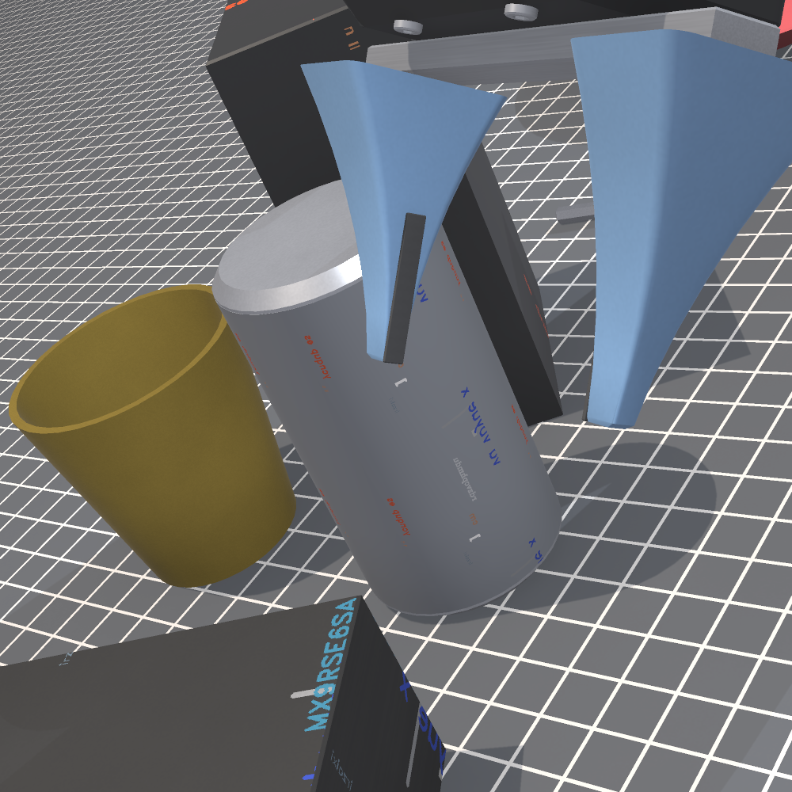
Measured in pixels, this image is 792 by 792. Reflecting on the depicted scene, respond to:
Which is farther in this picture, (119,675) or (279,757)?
(119,675)

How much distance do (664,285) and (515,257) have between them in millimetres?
310

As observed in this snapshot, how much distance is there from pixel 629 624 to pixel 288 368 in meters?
0.119

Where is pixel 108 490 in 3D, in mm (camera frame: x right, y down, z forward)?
(-94, 31, 451)

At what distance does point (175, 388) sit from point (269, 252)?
74mm

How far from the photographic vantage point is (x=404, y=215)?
258 millimetres

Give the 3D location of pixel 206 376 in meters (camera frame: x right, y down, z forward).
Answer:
(-0.061, -0.006, 0.441)

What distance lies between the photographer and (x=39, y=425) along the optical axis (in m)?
0.472

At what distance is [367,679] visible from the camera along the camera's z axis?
1.097ft

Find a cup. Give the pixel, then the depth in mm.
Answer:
[169, 445], 441 mm

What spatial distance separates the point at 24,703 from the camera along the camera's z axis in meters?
0.360

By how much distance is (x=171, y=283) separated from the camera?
2.343ft

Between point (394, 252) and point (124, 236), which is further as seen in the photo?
point (124, 236)

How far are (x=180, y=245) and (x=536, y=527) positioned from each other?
0.395 metres

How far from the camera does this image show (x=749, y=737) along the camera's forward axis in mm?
338

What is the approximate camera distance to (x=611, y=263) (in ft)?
0.654

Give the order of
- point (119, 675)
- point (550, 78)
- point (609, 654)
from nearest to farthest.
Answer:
1. point (550, 78)
2. point (119, 675)
3. point (609, 654)

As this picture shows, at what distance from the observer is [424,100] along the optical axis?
0.257 meters
